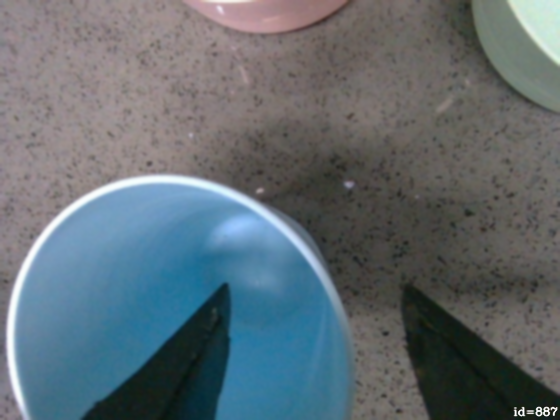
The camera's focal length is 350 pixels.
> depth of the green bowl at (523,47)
Estimated at 10.1 cm.
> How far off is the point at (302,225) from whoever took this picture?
14.9 cm, roughly.
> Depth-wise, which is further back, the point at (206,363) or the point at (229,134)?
I think the point at (229,134).
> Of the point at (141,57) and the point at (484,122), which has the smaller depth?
The point at (484,122) is nearer.
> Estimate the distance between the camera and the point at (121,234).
Its depth is about 9.4 cm.
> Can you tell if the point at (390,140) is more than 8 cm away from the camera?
yes
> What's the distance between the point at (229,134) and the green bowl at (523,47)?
Roughly 10.8 cm.
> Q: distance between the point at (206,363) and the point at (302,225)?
Estimated: 8.2 cm.
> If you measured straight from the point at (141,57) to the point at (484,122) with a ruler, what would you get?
approx 15.1 cm
